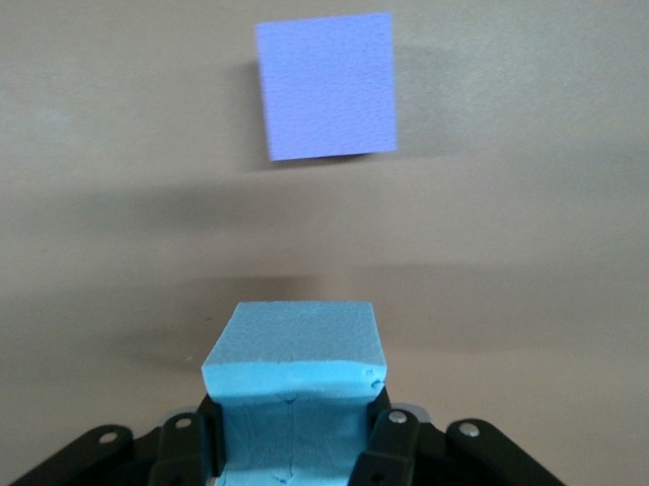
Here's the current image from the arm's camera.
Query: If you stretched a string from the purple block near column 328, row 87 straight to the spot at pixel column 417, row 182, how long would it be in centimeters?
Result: approximately 9.2 cm
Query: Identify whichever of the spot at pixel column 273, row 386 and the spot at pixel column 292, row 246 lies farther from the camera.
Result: the spot at pixel column 292, row 246
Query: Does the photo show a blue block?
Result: yes
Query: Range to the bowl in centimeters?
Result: This image doesn't seem to have a bowl in it.
